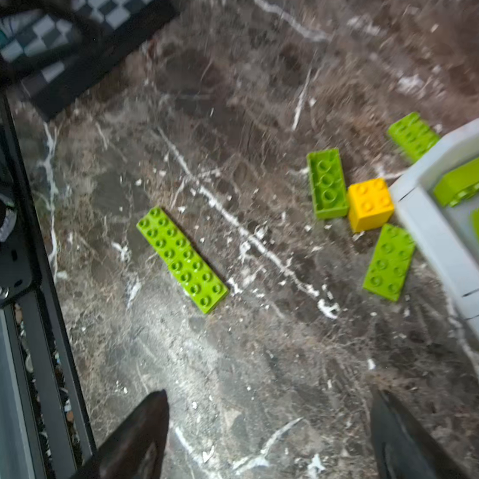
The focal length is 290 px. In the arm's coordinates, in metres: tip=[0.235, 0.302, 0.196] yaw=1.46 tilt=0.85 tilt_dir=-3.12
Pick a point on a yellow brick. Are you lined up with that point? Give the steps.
Yellow brick: pixel (369, 198)
Going straight down, the gripper lands at: (294, 377)
Gap right in the image ≈ 0.076 m
Gap up in the image ≈ 0.139 m
Image right, in the arm's axes = (cos(yaw), sin(yaw)) = (cos(1.46), sin(1.46)) = (0.111, 0.994)
Image up, in the arm's axes = (-sin(yaw), cos(yaw)) = (-0.994, 0.111)
Move = gap right × image right + gap up × image up = 0.076 × (0.111, 0.994) + 0.139 × (-0.994, 0.111) = (-0.130, 0.091) m
Target = tip + move = (0.235, 0.302) + (-0.130, 0.091) = (0.105, 0.393) m
Length of the move = √((-0.130)² + 0.091²) = 0.159 m
Lined up (within 0.02 m)? 0.159 ≥ 0.02, so no
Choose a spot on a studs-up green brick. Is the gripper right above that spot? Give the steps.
Studs-up green brick: pixel (203, 286)
Going straight down, the gripper lands at: (294, 377)
Gap right in the image ≈ -0.086 m
Gap up in the image ≈ 0.078 m
Image right, in the arm's axes = (cos(yaw), sin(yaw)) = (cos(1.46), sin(1.46)) = (0.111, 0.994)
Image up, in the arm's axes = (-sin(yaw), cos(yaw)) = (-0.994, 0.111)
Move = gap right × image right + gap up × image up = -0.086 × (0.111, 0.994) + 0.078 × (-0.994, 0.111) = (-0.087, -0.077) m
Target = tip + move = (0.235, 0.302) + (-0.087, -0.077) = (0.148, 0.225) m
Length of the move = √((-0.087)² + (-0.077)²) = 0.116 m
Lined up (within 0.02 m)? 0.116 ≥ 0.02, so no
